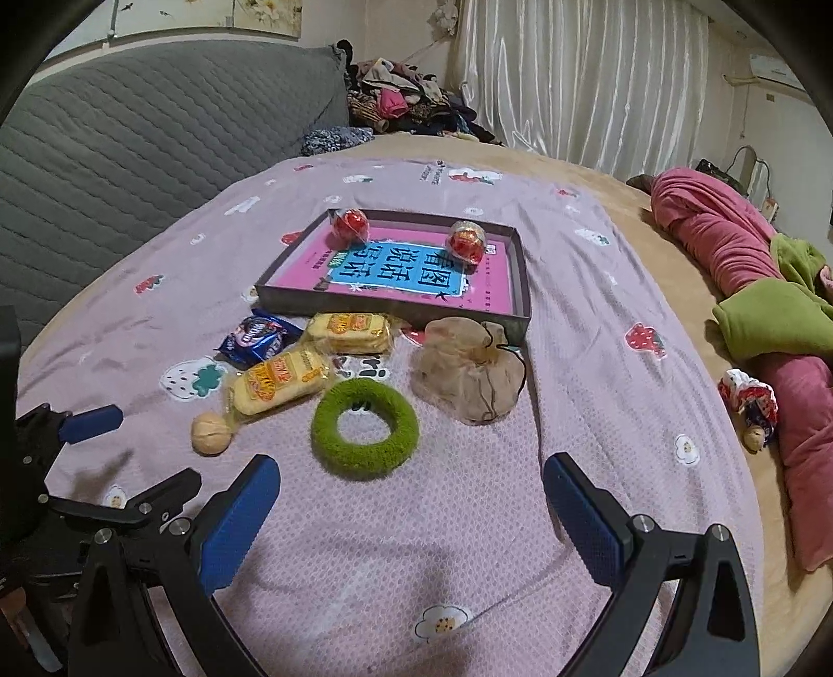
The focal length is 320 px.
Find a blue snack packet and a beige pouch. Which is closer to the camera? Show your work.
Blue snack packet: pixel (258, 339), depth ~ 27.4 cm
Beige pouch: pixel (468, 370), depth ~ 24.2 cm
Compare the depths: 24.2 < 27.4
Closer: beige pouch
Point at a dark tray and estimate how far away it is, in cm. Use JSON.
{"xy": [520, 275], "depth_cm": 37.1}
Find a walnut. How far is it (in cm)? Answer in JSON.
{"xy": [210, 433], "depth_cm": 20.3}
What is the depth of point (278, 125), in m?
0.866
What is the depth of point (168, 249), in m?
0.433
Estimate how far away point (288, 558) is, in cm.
15.8
